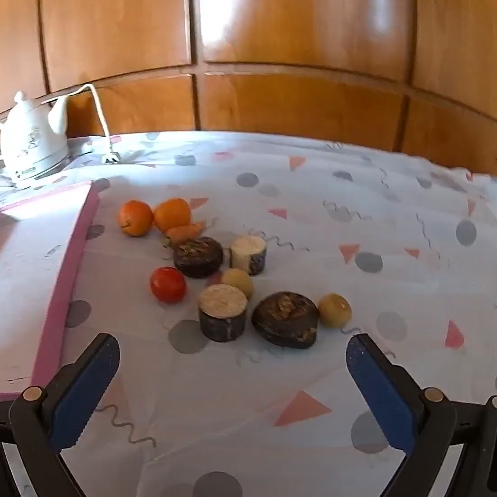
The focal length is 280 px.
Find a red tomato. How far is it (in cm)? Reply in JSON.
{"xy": [166, 281], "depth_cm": 21.5}
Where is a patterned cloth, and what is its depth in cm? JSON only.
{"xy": [246, 429], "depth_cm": 14.1}
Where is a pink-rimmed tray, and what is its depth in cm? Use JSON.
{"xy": [27, 272], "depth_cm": 24.2}
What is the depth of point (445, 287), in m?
0.223
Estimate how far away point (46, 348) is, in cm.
15.0
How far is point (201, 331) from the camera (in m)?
0.201
